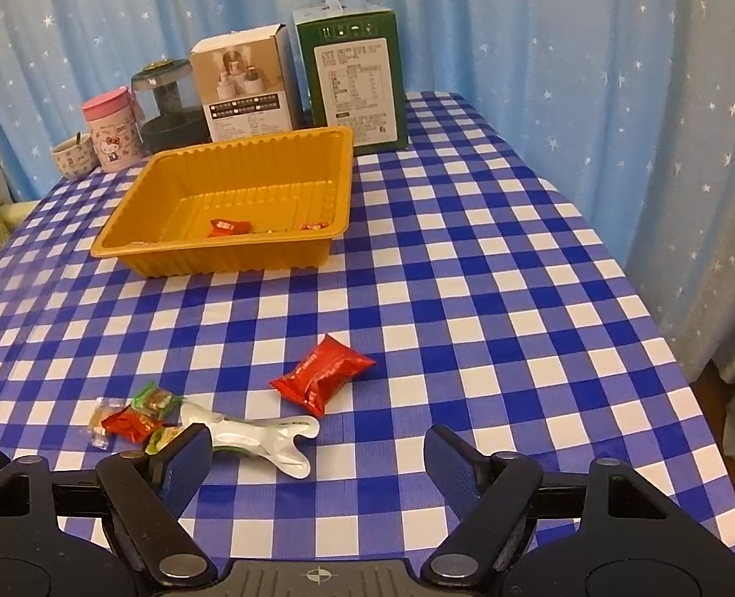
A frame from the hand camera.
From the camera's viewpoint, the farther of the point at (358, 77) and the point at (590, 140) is the point at (590, 140).
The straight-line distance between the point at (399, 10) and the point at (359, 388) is 71cm.
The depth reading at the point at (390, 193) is 54cm.
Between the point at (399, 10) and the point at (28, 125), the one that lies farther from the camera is the point at (28, 125).
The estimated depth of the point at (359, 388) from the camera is 35cm.
